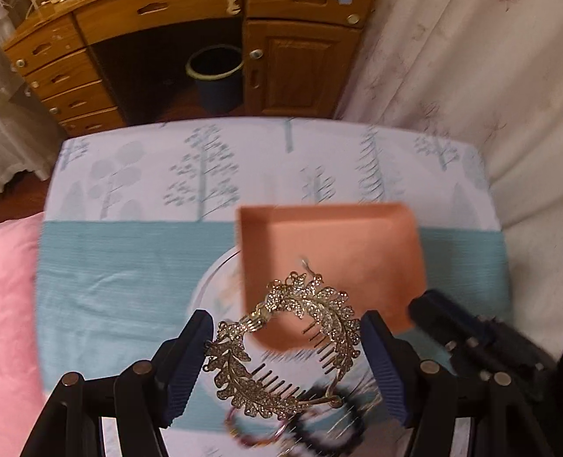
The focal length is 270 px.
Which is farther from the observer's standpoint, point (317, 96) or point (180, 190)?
point (317, 96)

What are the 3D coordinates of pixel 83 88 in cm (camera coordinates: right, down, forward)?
(-82.7, -60.0, 77.9)

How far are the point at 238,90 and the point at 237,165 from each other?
0.997m

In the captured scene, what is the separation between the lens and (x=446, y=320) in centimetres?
14.0

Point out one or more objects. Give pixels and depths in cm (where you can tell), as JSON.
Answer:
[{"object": "peach square tray", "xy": [330, 263], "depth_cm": 28.3}, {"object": "glass plate", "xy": [216, 280]}, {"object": "gold rhinestone tiara comb", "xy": [286, 350], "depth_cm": 25.5}, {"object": "blue-and-white tree-print cloth", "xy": [129, 263], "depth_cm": 27.0}, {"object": "wooden desk", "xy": [190, 40], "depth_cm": 89.0}, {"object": "bucket", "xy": [216, 75]}]

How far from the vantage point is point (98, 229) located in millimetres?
278

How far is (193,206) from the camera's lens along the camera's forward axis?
0.294 m

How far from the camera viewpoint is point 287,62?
89.6 cm

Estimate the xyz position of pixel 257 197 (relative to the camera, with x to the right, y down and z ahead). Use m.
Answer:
(-0.027, -0.035, 0.301)

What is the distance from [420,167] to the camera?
331 mm

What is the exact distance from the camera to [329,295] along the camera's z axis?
4.96 inches

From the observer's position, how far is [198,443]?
0.709ft

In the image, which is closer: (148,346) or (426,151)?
(148,346)

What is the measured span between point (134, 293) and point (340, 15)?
3.160ft

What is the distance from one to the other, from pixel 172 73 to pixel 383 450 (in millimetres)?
1582

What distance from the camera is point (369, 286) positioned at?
0.908ft

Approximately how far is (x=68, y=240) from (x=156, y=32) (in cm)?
101.1

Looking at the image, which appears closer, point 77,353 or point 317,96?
point 77,353
